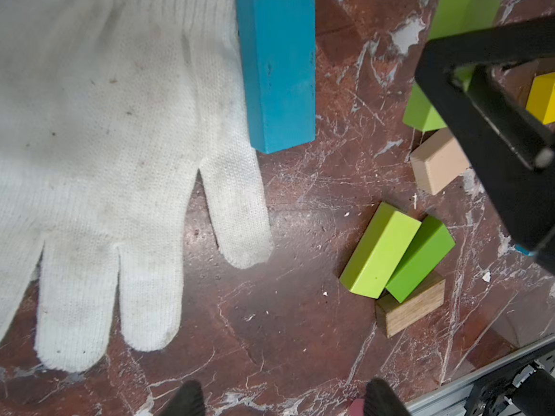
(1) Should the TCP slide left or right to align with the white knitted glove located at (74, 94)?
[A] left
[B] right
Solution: A
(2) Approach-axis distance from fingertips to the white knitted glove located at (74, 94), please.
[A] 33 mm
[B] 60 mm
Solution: B
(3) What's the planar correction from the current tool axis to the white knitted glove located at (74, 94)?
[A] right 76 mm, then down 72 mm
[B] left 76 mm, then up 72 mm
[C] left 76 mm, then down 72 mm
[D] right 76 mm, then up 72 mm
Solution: B
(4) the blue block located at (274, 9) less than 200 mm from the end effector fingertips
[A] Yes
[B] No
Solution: A
